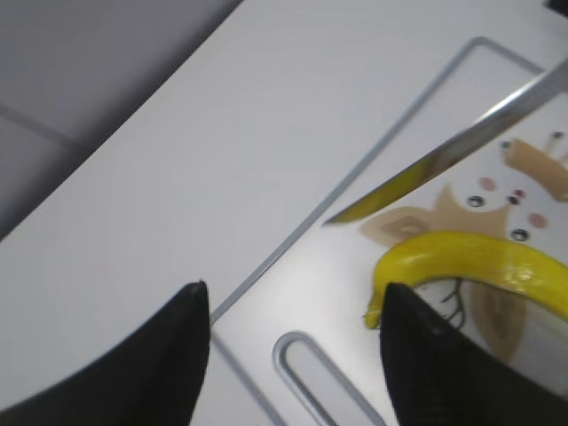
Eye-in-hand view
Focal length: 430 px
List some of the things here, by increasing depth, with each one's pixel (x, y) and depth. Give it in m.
1. yellow banana: [505, 264], 0.305 m
2. white cutting board: [320, 287], 0.363 m

